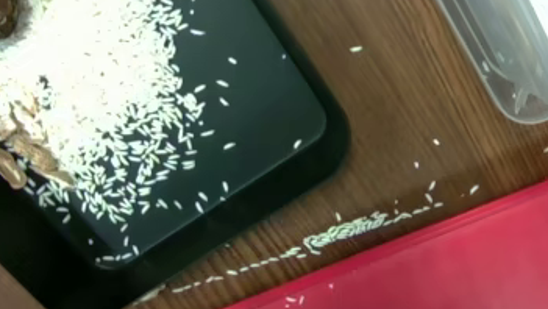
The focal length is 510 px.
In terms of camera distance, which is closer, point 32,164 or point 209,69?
point 209,69

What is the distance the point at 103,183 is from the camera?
0.293m

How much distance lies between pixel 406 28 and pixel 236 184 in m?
0.125

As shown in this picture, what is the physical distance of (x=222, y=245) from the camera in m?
0.280

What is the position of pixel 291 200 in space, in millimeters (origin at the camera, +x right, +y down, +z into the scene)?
(10, 25, 277)

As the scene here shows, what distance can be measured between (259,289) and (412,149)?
0.125 m

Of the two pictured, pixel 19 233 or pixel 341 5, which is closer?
pixel 341 5

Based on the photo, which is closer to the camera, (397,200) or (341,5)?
(341,5)

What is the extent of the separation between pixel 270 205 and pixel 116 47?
11.4 cm

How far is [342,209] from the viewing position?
290mm

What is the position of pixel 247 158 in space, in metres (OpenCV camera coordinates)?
(-0.014, 0.002, 0.283)

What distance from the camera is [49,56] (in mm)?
275

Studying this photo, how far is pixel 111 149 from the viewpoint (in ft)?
0.941

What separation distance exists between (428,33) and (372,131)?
5.9 centimetres

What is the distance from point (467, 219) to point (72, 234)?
0.749 feet

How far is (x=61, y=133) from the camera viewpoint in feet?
0.940

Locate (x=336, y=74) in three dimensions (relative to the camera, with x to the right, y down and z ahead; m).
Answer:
(0.034, -0.042, 0.269)

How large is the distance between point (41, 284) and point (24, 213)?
0.043 metres

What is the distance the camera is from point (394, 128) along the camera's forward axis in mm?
275

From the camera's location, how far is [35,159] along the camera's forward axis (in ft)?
0.958

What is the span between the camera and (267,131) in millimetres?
278
